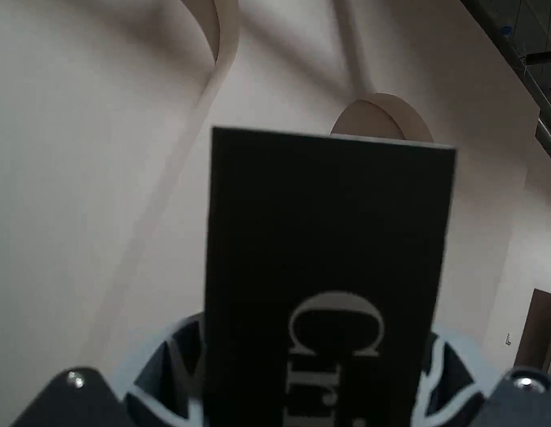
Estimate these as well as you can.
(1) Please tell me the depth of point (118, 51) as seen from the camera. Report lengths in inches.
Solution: Looks like 52.8 inches.
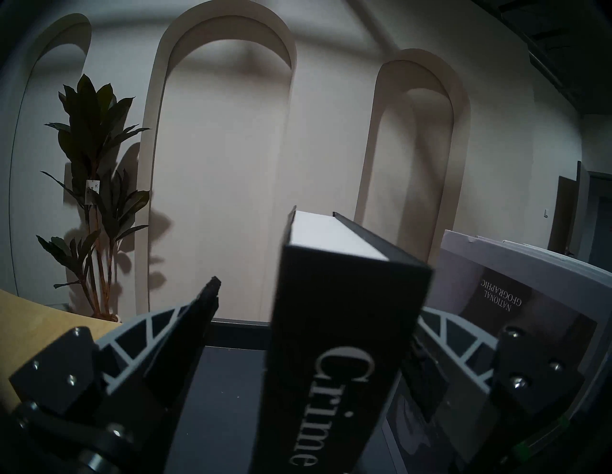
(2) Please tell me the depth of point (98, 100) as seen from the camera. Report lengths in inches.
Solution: Looks like 33.3 inches.
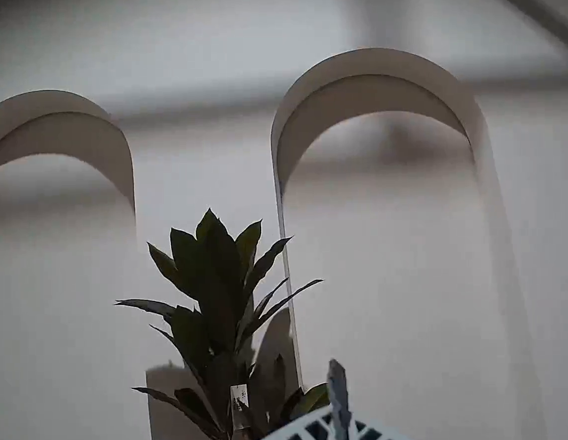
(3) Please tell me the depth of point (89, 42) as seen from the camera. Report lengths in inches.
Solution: Looks like 76.0 inches.
